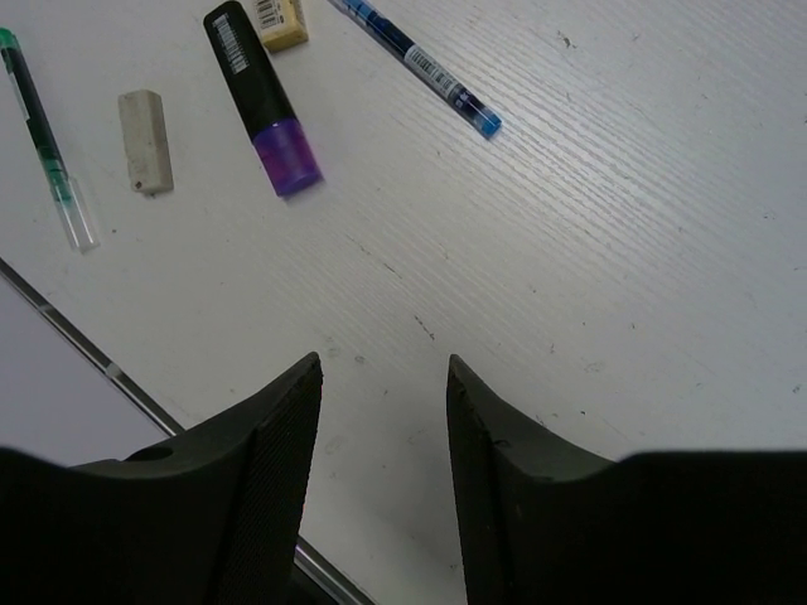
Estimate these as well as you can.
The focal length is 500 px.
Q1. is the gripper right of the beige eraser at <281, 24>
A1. yes

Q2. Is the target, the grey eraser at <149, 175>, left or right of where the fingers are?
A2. left

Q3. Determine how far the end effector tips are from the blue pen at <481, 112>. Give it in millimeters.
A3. approximately 148 millimeters

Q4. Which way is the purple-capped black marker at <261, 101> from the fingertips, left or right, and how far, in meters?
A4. left: 0.068 meters

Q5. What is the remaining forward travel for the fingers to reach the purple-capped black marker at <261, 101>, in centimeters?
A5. approximately 16.1 centimeters

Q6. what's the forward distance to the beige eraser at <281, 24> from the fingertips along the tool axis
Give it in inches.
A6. approximately 7.4 inches

